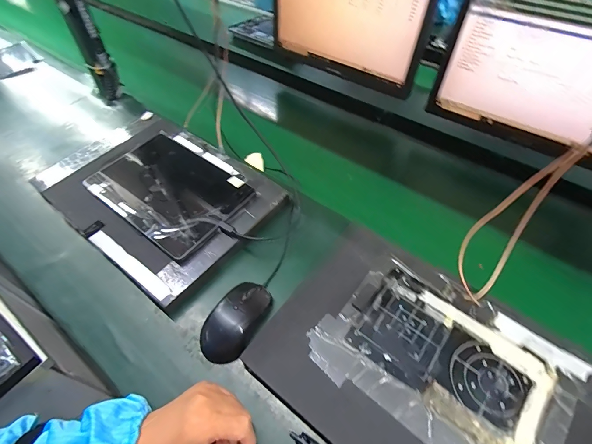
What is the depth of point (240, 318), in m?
0.407
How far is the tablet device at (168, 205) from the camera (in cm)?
53.6
